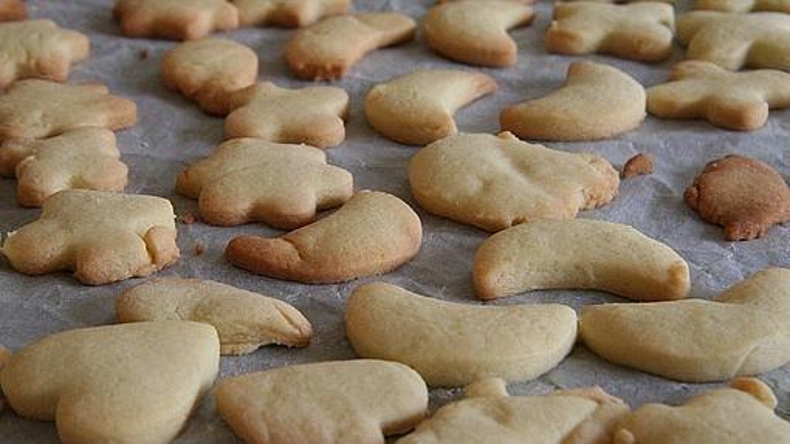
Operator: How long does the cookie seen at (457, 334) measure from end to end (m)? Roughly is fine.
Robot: 0.05 meters.
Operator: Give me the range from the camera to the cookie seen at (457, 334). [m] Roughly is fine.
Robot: 0.39 meters.
